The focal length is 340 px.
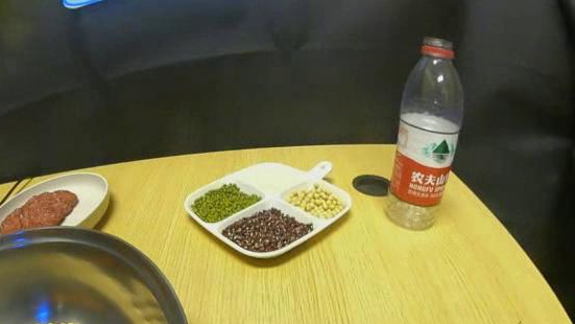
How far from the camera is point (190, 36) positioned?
50.9 cm

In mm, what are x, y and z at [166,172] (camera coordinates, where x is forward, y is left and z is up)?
(506, 188, -14)

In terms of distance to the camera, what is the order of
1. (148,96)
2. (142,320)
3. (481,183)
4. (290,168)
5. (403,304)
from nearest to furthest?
(142,320), (403,304), (290,168), (148,96), (481,183)

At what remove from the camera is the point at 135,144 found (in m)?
0.576

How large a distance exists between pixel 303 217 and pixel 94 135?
448 millimetres

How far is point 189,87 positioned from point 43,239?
1.360ft

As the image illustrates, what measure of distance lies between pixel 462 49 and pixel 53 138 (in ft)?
2.572

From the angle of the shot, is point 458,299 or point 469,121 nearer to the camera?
point 458,299

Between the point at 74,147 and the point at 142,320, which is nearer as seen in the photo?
the point at 142,320

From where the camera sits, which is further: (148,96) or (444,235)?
(148,96)

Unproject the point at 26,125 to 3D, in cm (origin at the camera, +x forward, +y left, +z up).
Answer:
(52.4, 49.9, 12.2)

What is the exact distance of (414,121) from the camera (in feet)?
1.000

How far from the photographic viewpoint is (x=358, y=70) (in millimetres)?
551

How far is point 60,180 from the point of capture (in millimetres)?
452

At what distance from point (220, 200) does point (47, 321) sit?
25.3cm

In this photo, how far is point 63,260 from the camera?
0.182 meters

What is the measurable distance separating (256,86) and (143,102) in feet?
0.640

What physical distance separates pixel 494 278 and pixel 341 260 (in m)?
0.158

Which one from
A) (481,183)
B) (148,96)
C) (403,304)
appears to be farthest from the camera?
(481,183)

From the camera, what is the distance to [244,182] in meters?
0.425

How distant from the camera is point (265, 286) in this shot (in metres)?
0.269

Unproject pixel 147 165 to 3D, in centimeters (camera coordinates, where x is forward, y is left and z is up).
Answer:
(54.0, 23.5, 0.1)

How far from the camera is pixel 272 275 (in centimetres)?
28.3
